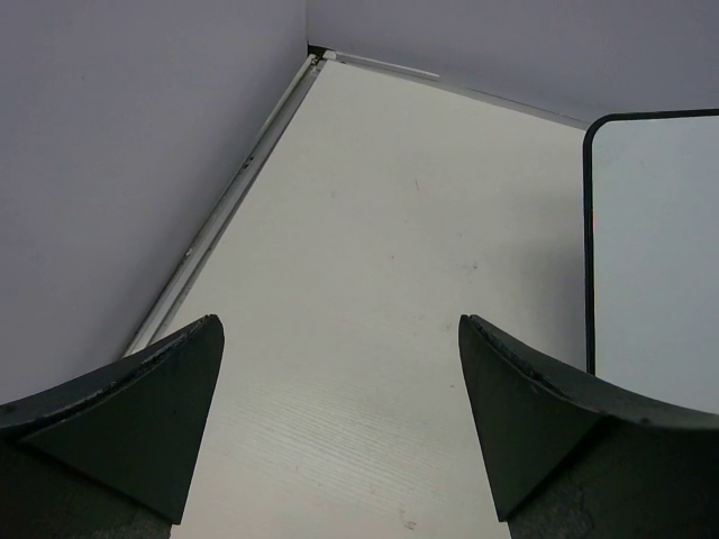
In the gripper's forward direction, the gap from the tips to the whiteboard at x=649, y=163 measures 22.5 cm.
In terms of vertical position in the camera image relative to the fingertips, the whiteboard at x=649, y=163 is further up.
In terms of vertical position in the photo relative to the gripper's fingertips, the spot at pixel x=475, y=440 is further down.
